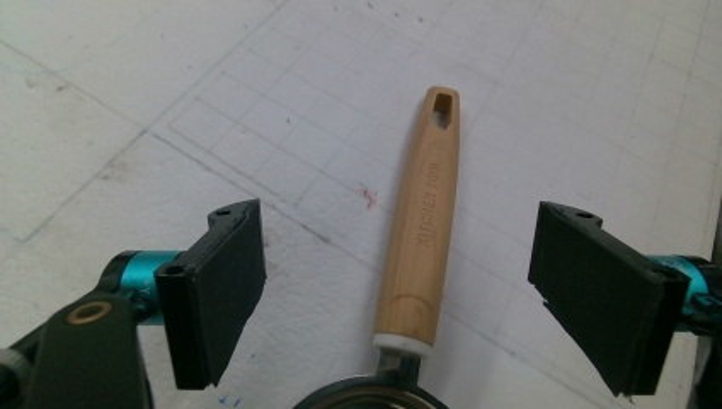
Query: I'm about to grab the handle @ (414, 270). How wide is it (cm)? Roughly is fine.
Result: roughly 2 cm
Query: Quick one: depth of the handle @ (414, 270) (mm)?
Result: The handle @ (414, 270) sits about 130 mm away.
